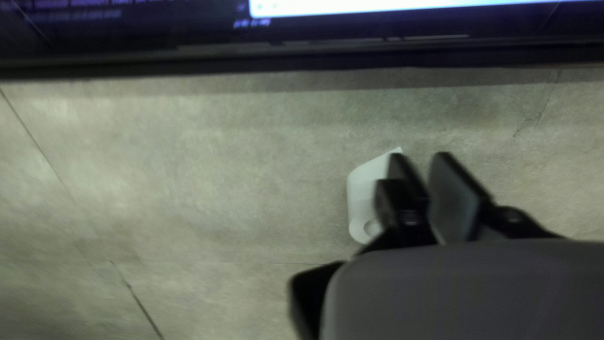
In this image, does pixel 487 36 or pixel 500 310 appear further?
pixel 487 36

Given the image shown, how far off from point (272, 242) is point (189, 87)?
0.448 ft

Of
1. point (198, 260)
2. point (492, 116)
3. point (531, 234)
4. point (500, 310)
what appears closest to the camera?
point (500, 310)

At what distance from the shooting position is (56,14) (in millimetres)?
155

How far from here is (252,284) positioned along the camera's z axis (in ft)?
1.01

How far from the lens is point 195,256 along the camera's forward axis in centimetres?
28.4

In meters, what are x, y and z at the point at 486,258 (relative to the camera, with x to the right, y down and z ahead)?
(0.044, 0.020, 0.079)

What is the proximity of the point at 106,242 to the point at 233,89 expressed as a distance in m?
0.19

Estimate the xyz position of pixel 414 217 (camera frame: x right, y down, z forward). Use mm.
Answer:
(39, 15, 116)

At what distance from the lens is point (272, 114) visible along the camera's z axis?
0.19 m

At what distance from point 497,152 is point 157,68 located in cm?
19.2

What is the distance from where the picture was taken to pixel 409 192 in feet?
0.42

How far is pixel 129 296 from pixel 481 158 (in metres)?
0.34

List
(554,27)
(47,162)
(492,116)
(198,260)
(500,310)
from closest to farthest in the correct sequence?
(500,310) → (554,27) → (492,116) → (47,162) → (198,260)

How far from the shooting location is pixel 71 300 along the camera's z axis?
1.160ft

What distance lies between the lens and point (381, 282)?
74mm

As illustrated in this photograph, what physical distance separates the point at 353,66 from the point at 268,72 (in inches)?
1.65

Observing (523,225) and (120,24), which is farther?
(120,24)

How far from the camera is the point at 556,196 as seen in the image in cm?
21.7

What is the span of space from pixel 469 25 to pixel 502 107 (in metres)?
0.05

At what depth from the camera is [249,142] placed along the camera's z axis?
200 millimetres

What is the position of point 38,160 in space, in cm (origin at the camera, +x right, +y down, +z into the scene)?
(-17.0, -0.8, 21.9)

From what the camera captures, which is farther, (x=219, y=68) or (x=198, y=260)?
(x=198, y=260)
